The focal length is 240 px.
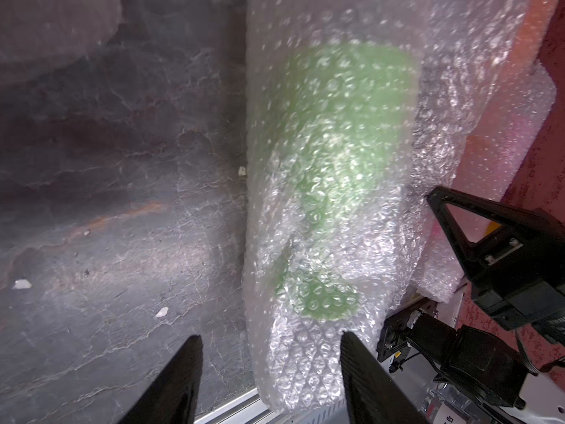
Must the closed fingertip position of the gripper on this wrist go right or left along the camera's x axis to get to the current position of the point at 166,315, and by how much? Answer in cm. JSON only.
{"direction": "left", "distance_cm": 8.3}

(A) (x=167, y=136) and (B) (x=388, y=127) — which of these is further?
(A) (x=167, y=136)

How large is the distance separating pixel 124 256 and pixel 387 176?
0.169 m

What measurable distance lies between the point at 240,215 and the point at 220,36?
0.383ft

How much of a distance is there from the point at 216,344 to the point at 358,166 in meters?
0.183

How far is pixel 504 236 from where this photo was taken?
0.675 feet

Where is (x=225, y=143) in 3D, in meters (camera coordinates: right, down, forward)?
(-0.042, -0.046, 0.172)

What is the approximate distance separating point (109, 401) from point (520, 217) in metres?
0.334

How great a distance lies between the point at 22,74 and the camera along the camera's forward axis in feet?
0.342

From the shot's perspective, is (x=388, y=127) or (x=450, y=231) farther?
(x=450, y=231)

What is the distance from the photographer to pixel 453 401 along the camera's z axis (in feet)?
2.004

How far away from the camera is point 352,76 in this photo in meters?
0.113

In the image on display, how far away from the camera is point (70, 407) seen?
0.492ft

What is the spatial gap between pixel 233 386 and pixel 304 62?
26.4cm

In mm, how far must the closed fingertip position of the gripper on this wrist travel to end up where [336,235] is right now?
72

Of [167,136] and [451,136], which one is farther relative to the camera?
[451,136]

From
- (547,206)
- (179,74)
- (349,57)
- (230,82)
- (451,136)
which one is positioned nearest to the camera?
(349,57)

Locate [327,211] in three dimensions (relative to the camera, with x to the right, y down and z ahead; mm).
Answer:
(25, 0, 137)

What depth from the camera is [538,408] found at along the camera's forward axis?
1.045 feet

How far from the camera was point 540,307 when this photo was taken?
174 mm

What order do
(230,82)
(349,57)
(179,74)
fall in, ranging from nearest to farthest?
(349,57)
(179,74)
(230,82)

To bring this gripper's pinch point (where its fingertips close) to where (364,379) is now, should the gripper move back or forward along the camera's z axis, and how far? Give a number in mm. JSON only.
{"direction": "back", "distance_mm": 22}

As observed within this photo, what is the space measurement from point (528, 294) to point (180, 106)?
266 millimetres

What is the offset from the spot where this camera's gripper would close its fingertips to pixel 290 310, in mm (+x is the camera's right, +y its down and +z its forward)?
(9, 10, 59)

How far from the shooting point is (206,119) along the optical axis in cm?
15.9

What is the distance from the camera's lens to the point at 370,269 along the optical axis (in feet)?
0.550

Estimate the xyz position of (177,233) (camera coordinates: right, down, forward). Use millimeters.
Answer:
(-75, 14, 166)
